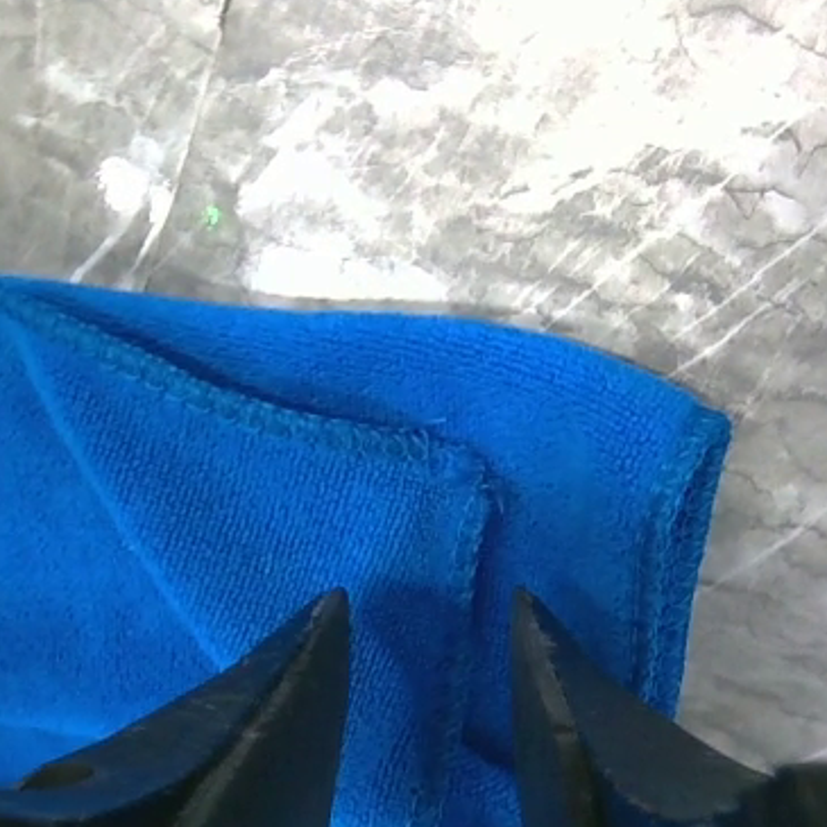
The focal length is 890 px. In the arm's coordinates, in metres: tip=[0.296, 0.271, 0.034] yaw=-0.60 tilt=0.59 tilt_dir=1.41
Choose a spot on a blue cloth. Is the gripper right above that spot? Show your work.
Blue cloth: at (19, 504)
Spot straight below the gripper: (432, 607)
Error right in the picture ≈ -0.084 m
Error up in the picture ≈ 0.010 m
Picture right, in the arm's axes = (cos(yaw), sin(yaw)) = (cos(-0.60), sin(-0.60)) = (0.825, -0.565)
Picture up, in the arm's axes = (-sin(yaw), cos(yaw)) = (0.565, 0.825)
Move = error right × picture right + error up × picture up = -0.084 × (0.825, -0.565) + 0.010 × (0.565, 0.825) = (-0.064, 0.056) m
Goal = tip + move = (0.296, 0.271) + (-0.064, 0.056) = (0.232, 0.327) m
Length of the move = √((-0.064)² + 0.056²) = 0.085 m
Lined up (within 0.02 m)? 0.085 ≥ 0.02, so no
